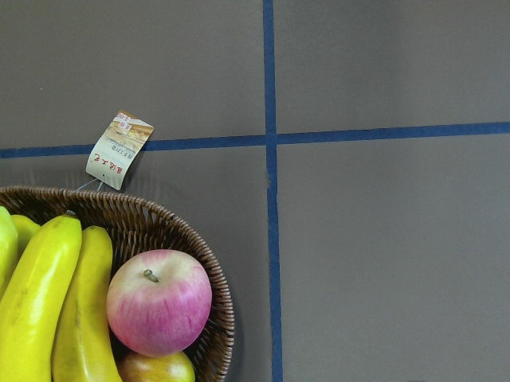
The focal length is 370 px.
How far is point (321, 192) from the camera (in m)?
0.34
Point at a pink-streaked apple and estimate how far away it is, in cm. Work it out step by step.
Position in the image: (159, 301)
Edges: (154, 357), (164, 249)
Size in the image = √((164 - 154)² + (357 - 249)²) = 108 px
True size ≈ 8.3 cm
Distance = focal length · true size / size in the image = 370 · 8.3 / 108 = 28.4 cm
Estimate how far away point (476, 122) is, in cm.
32.9
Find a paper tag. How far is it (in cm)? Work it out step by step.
Position in the image: (119, 149)
Edges: (100, 180), (135, 118)
Size in the image = √((135 - 100)² + (180 - 118)²) = 71 px
True size ≈ 7.1 cm
Distance = focal length · true size / size in the image = 370 · 7.1 / 71 = 37.0 cm
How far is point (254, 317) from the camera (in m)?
0.35
